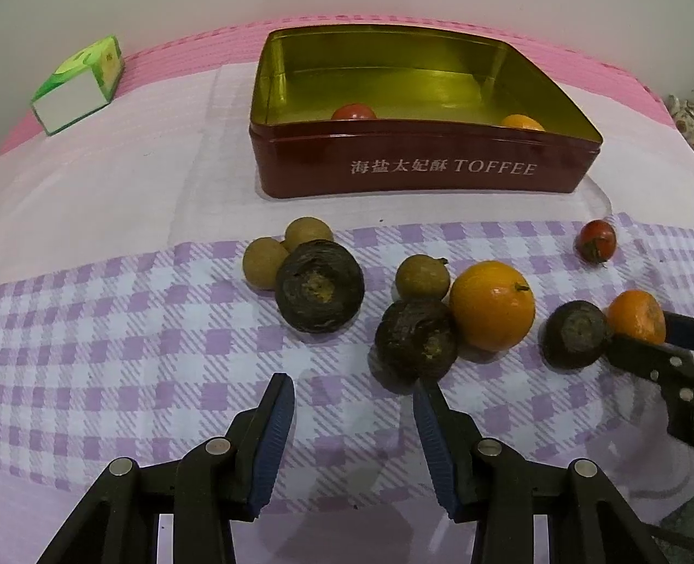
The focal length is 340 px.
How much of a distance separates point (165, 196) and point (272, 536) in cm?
20.7

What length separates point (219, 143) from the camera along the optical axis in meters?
0.224

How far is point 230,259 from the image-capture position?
0.566ft

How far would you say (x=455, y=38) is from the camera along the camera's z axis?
0.827ft

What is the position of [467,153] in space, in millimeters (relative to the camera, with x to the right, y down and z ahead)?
(69, -75, 176)

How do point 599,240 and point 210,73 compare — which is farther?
point 210,73

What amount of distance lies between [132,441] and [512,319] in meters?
0.182

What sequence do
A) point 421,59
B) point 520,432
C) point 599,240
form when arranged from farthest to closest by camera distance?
1. point 421,59
2. point 599,240
3. point 520,432

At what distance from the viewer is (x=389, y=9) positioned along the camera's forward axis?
372mm

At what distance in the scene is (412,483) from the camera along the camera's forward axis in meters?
0.121

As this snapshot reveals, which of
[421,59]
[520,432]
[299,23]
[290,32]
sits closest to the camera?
[520,432]

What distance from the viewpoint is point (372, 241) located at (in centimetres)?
18.0

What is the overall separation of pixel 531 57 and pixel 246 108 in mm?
408

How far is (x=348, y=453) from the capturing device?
128mm

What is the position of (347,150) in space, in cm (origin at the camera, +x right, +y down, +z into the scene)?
(0.0, -7.0, 16.9)

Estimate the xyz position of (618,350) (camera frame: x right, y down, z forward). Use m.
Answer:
(0.145, 0.035, 0.134)

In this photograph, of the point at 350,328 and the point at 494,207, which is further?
the point at 494,207

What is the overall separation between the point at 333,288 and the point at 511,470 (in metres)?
0.098

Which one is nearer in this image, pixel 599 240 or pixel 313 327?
pixel 313 327

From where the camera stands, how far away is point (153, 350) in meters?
0.146

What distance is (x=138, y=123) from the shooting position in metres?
0.247

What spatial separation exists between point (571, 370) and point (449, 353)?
0.079 metres

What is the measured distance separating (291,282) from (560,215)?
18.8 cm
